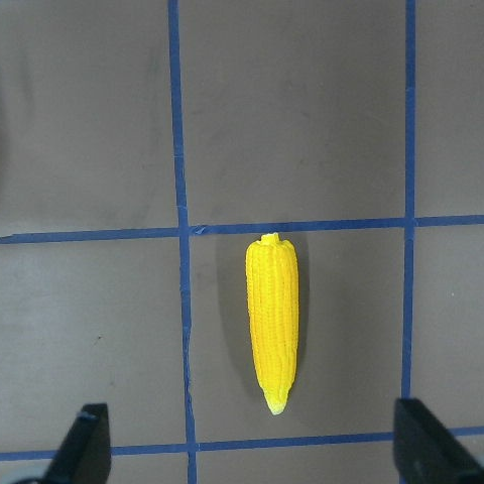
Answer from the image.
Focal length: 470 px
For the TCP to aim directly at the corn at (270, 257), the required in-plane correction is 40 mm right and 14 mm up.
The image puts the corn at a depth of 447 mm.
